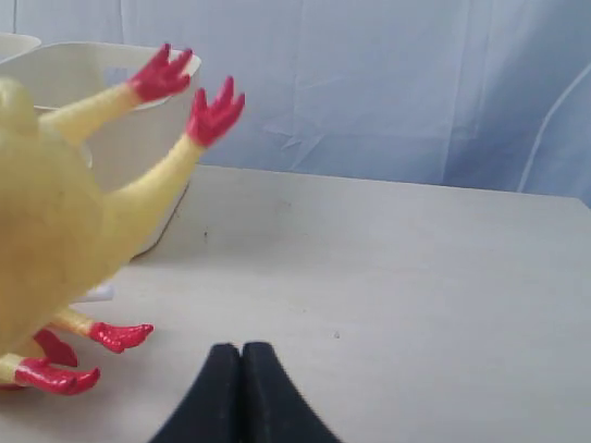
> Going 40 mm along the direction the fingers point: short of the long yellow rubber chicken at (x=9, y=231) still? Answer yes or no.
yes
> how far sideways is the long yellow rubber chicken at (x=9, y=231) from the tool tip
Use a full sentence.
In the left-right direction, the long yellow rubber chicken at (x=9, y=231) is displaced from the claw by 7.4 cm to the left.
